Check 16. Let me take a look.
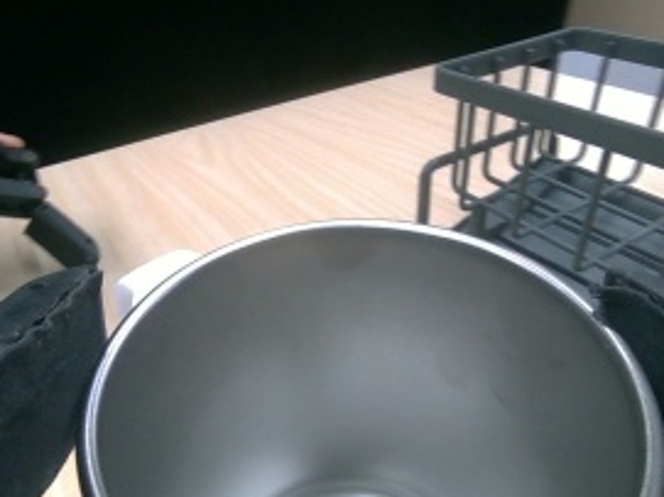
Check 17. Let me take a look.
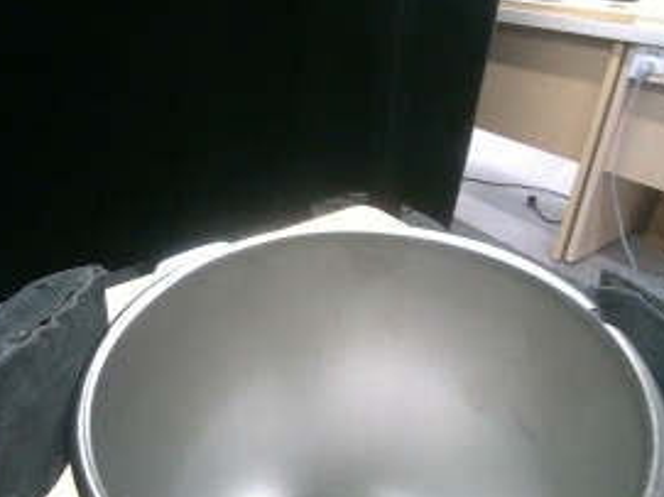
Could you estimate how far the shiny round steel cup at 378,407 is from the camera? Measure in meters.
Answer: approx. 0.116m
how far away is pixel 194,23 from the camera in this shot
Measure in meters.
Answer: approx. 0.896m
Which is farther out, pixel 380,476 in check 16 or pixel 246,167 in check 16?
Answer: pixel 246,167 in check 16
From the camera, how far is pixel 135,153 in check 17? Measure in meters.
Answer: approx. 0.913m
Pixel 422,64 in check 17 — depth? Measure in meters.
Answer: approx. 1.453m
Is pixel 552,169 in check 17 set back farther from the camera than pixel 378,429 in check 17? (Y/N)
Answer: Y
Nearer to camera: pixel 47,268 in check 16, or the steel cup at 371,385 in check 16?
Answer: the steel cup at 371,385 in check 16
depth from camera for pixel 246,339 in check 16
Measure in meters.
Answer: approx. 0.104m
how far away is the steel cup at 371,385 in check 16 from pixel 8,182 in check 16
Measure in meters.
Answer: approx. 0.224m
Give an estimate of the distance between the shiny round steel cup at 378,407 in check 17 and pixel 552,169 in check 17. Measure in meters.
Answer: approx. 2.609m
